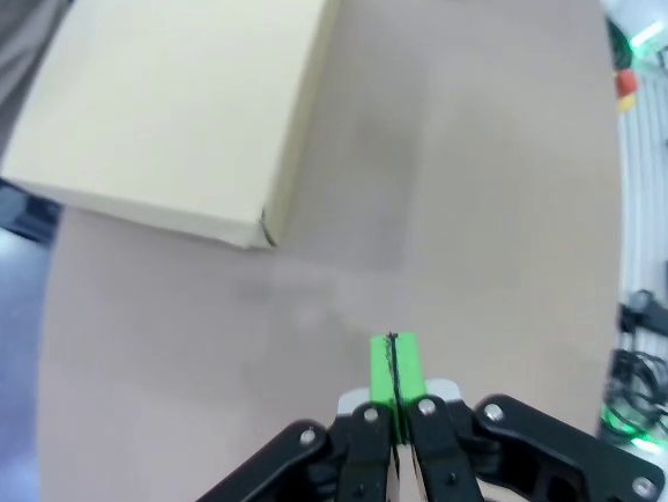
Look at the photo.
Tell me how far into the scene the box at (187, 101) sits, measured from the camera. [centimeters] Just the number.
25.9
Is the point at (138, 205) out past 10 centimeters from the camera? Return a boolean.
True
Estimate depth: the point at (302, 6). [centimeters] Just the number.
27.3
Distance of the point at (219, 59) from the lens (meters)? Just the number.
0.265
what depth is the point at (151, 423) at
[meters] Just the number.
0.344
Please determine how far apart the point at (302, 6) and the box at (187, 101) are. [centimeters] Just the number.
11.0
